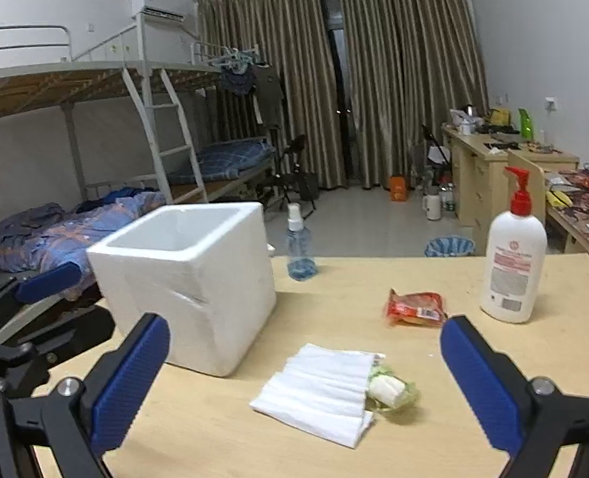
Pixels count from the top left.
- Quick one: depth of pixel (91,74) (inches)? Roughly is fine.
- It's roughly 58 in from the lens.
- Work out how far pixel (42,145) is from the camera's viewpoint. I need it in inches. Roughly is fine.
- I'd estimate 74 in.
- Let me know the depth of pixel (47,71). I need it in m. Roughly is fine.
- The camera is 1.07 m from pixel (47,71).
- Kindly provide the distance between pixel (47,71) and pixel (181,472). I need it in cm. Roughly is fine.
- I get 169 cm.
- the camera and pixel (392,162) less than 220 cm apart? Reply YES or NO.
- NO
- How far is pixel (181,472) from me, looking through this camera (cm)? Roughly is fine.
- Roughly 23 cm.
